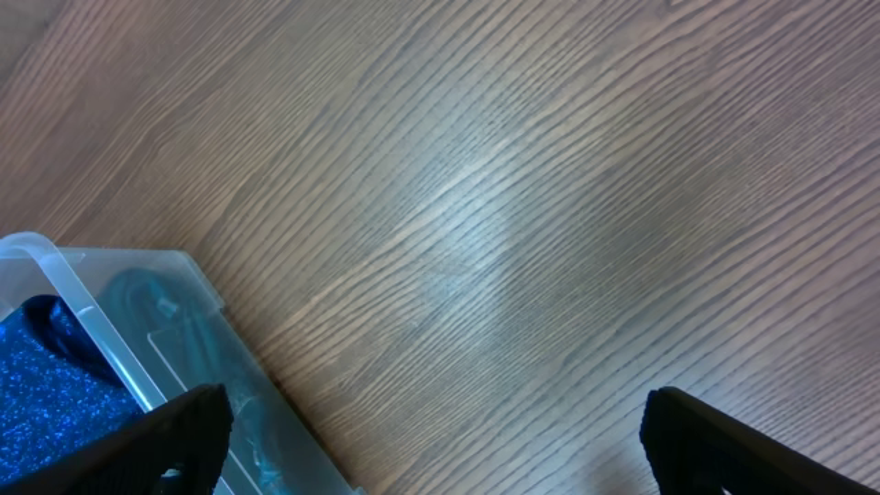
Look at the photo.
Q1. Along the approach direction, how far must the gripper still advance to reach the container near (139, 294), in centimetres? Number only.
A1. 21.5

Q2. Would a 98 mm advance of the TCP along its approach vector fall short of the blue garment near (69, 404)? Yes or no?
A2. Yes

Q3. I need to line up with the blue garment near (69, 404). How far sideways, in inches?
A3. left by 9.9

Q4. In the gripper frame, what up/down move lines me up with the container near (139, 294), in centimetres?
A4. down by 10.1

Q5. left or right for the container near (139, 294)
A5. left

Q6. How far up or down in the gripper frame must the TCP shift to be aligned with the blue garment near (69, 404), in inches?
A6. down by 6.1

